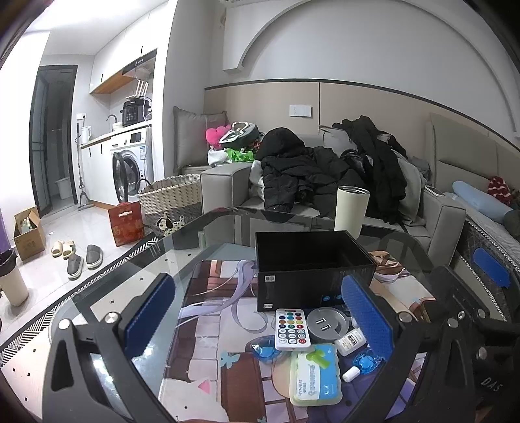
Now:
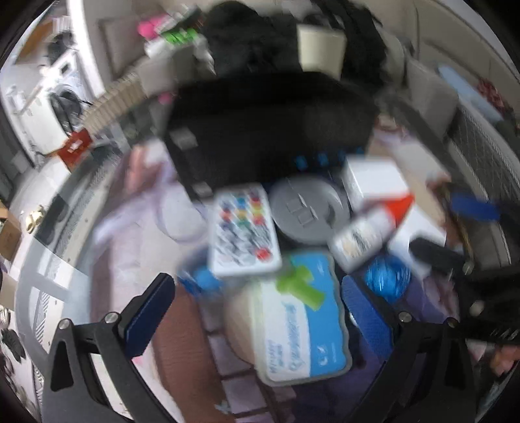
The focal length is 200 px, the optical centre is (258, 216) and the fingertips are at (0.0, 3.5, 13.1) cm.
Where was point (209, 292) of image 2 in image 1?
[266, 358]
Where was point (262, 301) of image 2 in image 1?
[297, 363]
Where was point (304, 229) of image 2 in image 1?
[323, 333]
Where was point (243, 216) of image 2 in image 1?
[291, 323]
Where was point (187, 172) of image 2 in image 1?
[263, 294]
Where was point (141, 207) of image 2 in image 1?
[221, 305]
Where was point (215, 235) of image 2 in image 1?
[277, 330]
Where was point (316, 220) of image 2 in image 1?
[330, 329]
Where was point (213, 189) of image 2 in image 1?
[274, 308]
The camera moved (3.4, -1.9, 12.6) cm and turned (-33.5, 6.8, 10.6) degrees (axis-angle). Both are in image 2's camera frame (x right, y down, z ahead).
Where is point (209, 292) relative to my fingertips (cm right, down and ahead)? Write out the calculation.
Match in image 1: (266, 358)
Lens distortion: too large to triangulate
Estimated depth: about 12.5 cm
Right of the camera: about -3.3 cm
Down from the camera: about 5.1 cm
From the fingertips = (right, down, depth) - fingertips = (-3.3, 5.1, 12.5) - (0.0, 3.5, 13.1) = (-3.3, 1.6, -0.6) cm
Between the fingers? maybe
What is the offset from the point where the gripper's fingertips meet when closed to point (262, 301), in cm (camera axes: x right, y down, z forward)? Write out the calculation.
Match in image 1: (297, 363)
Lens distortion: too large to triangulate
Estimated depth: about 10.4 cm
Right of the camera: about 0.2 cm
Down from the camera: about 4.7 cm
From the fingertips = (right, down, depth) - fingertips = (0.2, 4.7, 10.4) - (0.0, 3.5, 13.1) = (0.2, 1.2, -2.7) cm
Between the fingers? maybe
